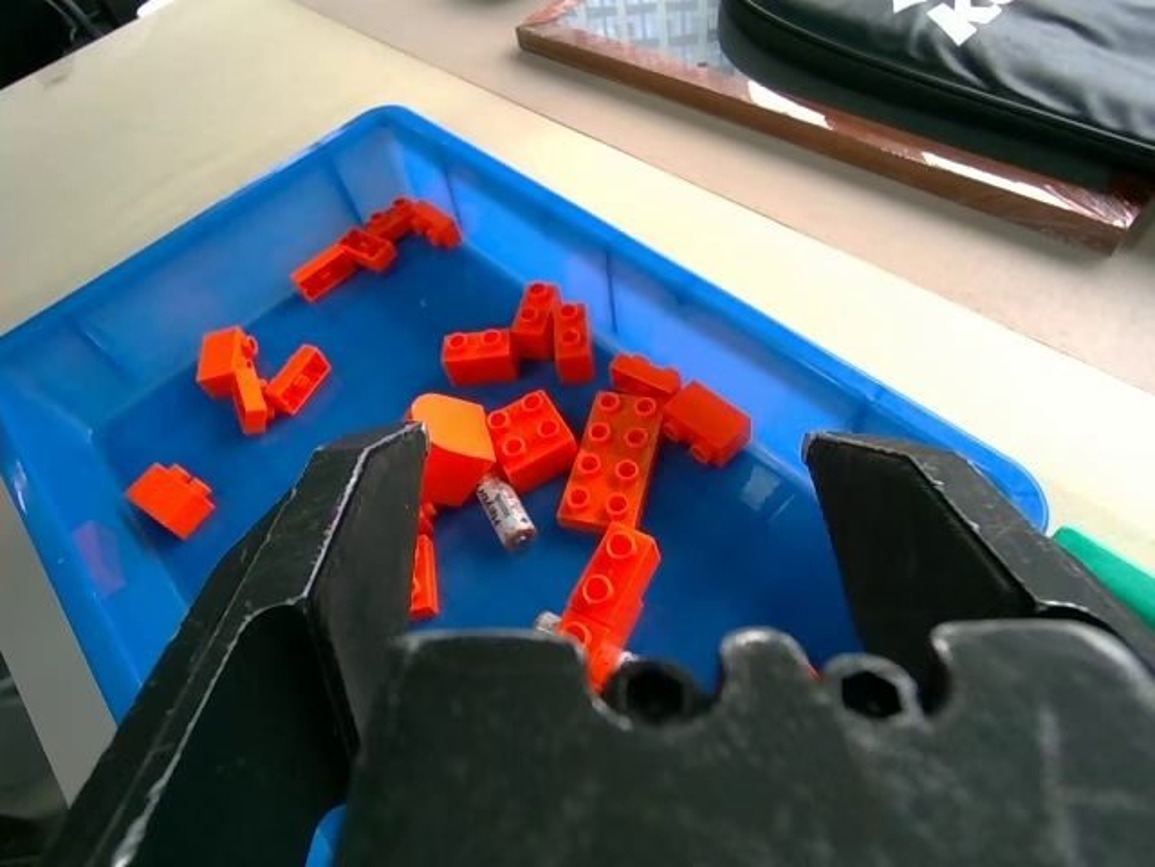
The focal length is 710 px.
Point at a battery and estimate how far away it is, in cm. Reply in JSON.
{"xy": [511, 522], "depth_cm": 24.3}
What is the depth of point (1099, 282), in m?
0.278
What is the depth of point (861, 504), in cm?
8.5
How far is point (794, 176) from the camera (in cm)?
34.5
